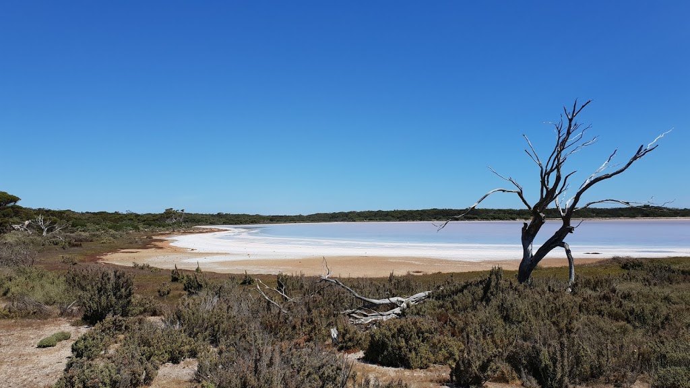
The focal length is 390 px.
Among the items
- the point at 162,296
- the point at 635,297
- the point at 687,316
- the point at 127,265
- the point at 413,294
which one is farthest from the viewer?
the point at 127,265

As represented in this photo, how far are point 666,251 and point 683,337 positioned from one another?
2891 centimetres

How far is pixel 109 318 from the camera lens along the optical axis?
7.72 metres

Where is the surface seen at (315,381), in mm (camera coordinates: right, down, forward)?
(-329, 2109, 4332)

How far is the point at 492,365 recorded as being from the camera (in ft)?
17.0

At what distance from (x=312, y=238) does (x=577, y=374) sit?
163 feet

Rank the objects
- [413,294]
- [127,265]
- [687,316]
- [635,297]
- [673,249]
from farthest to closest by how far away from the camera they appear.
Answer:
[673,249] > [127,265] > [413,294] > [635,297] > [687,316]

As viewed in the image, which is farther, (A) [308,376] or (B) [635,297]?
(B) [635,297]

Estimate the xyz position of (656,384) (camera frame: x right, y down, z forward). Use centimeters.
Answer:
(381, 233, 471)

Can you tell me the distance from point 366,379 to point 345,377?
58 cm

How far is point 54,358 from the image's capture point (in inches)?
253

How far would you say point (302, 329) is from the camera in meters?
7.46

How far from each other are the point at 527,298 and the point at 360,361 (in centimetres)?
409

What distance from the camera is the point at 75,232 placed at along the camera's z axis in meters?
50.4

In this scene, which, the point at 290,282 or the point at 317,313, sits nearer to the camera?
the point at 317,313

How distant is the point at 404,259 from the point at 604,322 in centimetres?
2092

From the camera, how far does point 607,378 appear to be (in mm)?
5043

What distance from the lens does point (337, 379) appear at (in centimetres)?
448

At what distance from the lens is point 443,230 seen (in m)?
68.8

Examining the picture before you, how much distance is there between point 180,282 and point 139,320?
7.18 m

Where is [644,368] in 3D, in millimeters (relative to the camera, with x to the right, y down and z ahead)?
(4038, 2357, 5195)

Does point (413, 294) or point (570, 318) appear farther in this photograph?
point (413, 294)

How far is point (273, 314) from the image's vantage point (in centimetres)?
786
